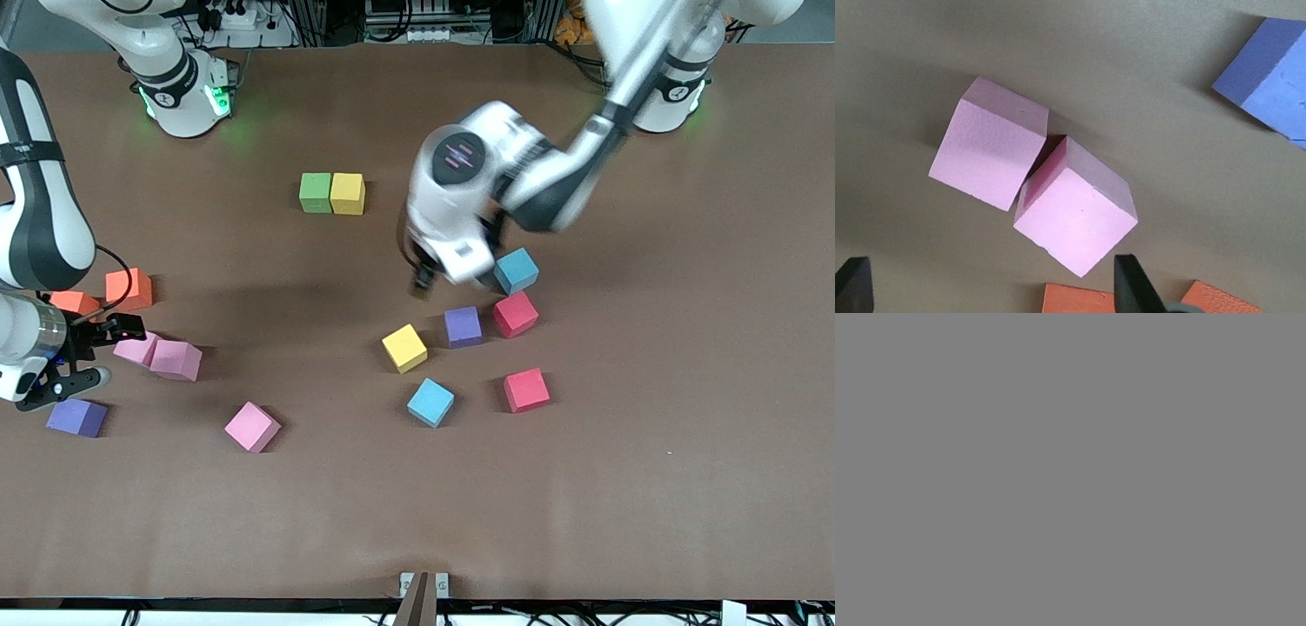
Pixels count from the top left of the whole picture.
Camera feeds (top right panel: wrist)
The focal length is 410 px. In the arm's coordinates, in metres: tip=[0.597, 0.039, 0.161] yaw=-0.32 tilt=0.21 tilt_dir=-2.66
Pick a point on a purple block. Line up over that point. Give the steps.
Purple block: at (1292, 86)
Going straight down, the gripper lands at: (1025, 161)
Gap right in the image ≈ 0.153 m
Gap up in the image ≈ 0.050 m
Image right, in the arm's axes = (cos(yaw), sin(yaw)) = (cos(-0.32), sin(-0.32)) = (0.949, -0.315)
Image up, in the arm's axes = (-sin(yaw), cos(yaw)) = (0.315, 0.949)
Move = gap right × image right + gap up × image up = 0.153 × (0.949, -0.315) + 0.050 × (0.315, 0.949) = (0.161, -0.001) m
New position = tip + move = (0.597, 0.039) + (0.161, -0.001) = (0.758, 0.038) m
Length of the move = √(0.161² + (-0.001)²) = 0.161 m
Lined up before the move (within 0.02 m)? 0.161 ≥ 0.02, so no
